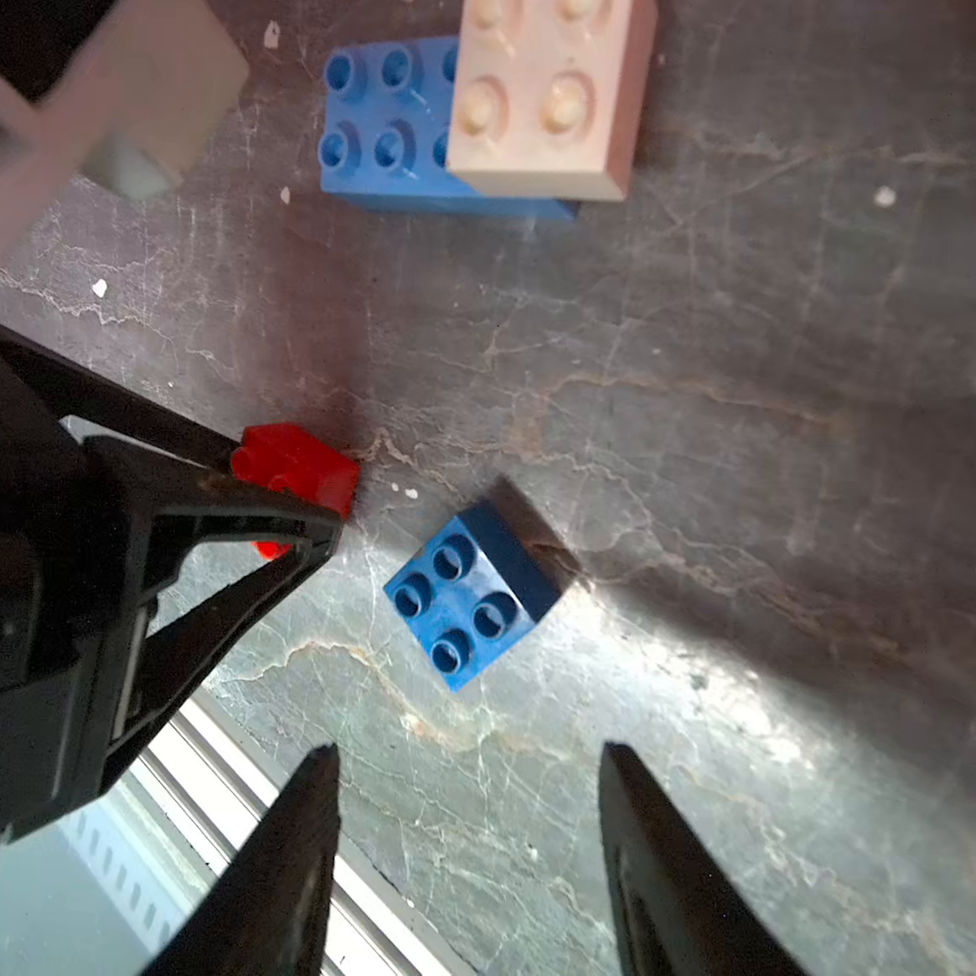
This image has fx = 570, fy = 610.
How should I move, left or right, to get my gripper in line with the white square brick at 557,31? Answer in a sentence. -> To line up with the white square brick at 557,31, the gripper must shift right.
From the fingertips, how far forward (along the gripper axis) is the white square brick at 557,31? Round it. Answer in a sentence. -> Moving straight along its axis, the tool tip reaches the level of the white square brick at 557,31 after 2 inches.
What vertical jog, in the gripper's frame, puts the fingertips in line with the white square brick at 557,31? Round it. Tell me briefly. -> Move the gripper 4 inches up.
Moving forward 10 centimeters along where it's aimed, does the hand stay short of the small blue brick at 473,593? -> No.
